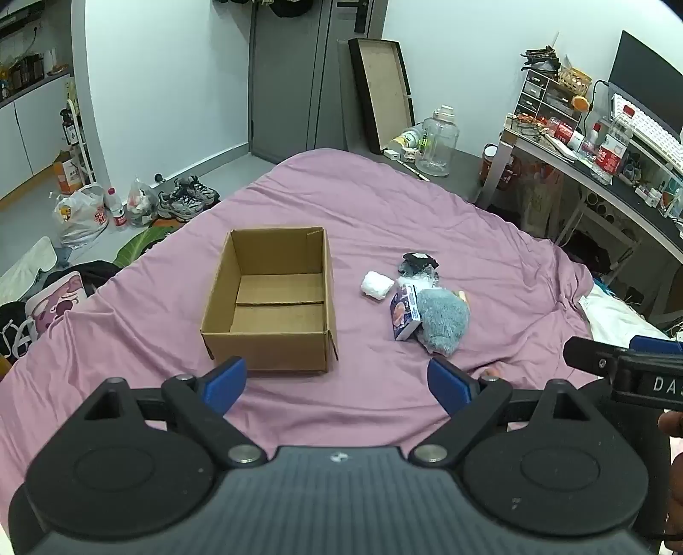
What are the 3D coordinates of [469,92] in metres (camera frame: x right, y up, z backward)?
(0.512, 0.744, -0.994)

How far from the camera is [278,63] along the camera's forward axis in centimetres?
134.8

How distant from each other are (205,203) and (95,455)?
1.453 metres

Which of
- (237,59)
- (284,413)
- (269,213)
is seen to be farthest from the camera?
(237,59)

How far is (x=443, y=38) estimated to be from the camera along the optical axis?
0.900 metres

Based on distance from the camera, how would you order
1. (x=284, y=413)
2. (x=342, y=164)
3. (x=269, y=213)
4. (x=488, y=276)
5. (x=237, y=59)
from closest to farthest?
(x=284, y=413) < (x=488, y=276) < (x=269, y=213) < (x=342, y=164) < (x=237, y=59)

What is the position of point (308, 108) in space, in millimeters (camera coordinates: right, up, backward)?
(-151, 897, -1441)

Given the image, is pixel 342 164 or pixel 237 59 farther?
pixel 237 59

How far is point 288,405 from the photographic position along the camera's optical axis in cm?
37.4

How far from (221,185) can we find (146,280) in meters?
1.216

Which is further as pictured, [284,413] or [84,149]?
[84,149]

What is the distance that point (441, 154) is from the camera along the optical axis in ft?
2.941

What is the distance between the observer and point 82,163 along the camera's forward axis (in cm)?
119.7

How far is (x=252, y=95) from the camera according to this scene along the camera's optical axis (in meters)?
1.567

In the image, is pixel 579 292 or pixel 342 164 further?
pixel 342 164

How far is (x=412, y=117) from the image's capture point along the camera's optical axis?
1172mm

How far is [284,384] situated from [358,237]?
13.27 inches

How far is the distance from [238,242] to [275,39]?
4.696ft

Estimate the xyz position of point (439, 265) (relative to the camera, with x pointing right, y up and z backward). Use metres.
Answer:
(0.195, 0.036, -0.587)

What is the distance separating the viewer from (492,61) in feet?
2.814

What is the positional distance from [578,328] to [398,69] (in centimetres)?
111.5

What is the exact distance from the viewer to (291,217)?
65.1 centimetres

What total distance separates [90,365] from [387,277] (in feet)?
1.730
